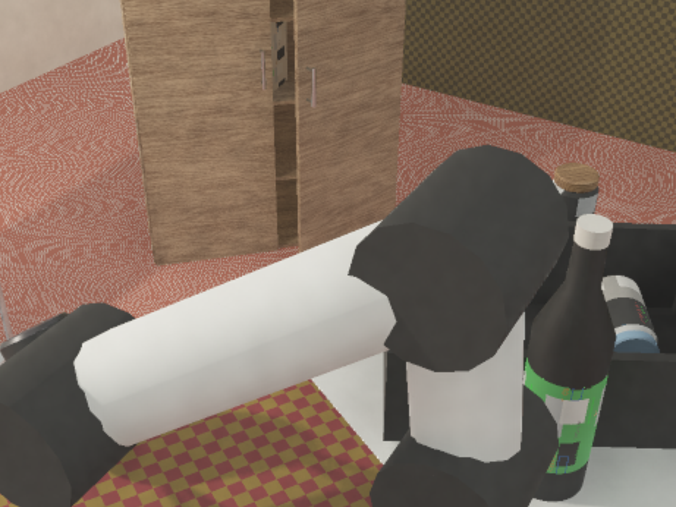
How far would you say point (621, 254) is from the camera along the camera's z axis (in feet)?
3.737

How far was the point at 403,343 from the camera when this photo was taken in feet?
1.972

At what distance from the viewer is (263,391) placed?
0.638 meters

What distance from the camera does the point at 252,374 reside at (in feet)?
2.033

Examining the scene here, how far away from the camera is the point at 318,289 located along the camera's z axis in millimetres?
601

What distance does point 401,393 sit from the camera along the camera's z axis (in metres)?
0.950

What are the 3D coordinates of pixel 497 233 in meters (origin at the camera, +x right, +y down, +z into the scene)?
(0.096, -0.012, 0.559)

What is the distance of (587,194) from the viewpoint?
3.828ft

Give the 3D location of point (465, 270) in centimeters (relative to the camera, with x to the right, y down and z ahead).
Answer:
(7.5, 1.0, 54.7)

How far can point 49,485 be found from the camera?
64.1 centimetres

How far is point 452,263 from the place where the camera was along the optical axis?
1.804 feet
